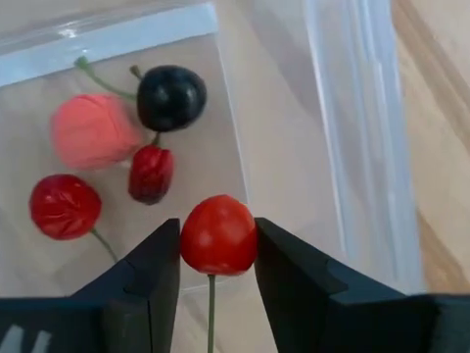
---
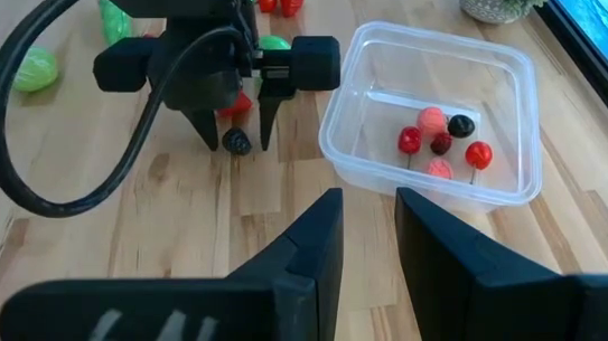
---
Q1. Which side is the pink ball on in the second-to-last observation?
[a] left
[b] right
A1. a

